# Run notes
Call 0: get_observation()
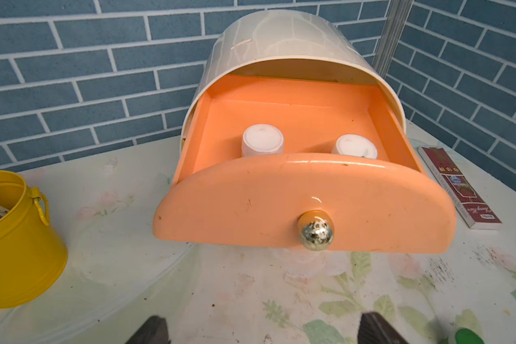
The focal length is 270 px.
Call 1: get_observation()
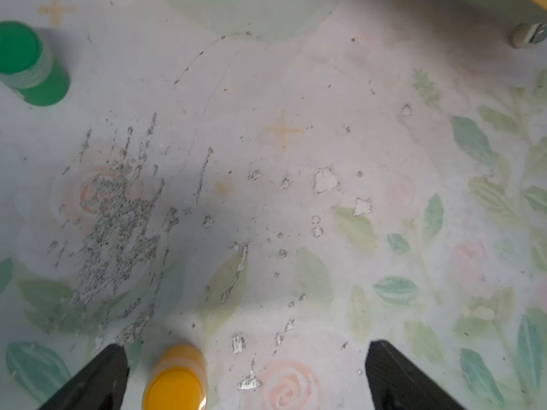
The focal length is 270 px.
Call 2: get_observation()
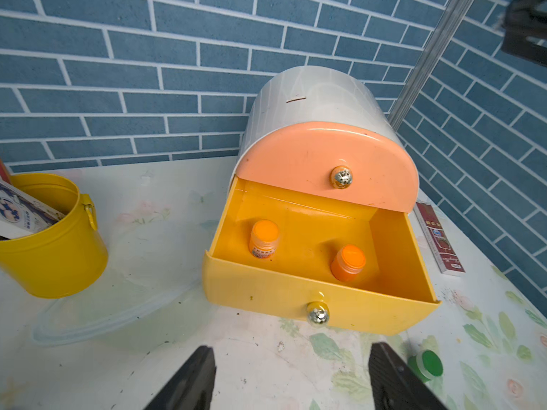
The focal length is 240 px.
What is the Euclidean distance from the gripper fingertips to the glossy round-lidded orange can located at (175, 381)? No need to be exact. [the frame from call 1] 6 cm
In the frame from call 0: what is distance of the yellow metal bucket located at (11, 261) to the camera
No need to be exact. 28 cm
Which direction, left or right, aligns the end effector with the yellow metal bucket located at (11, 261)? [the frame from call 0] left
